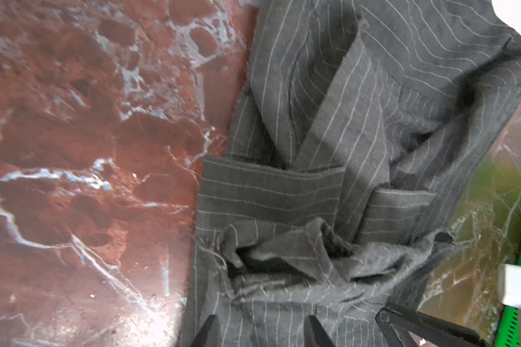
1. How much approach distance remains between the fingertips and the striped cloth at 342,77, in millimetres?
~117mm
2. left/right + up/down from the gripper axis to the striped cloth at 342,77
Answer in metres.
right by 0.058m, then up by 0.089m
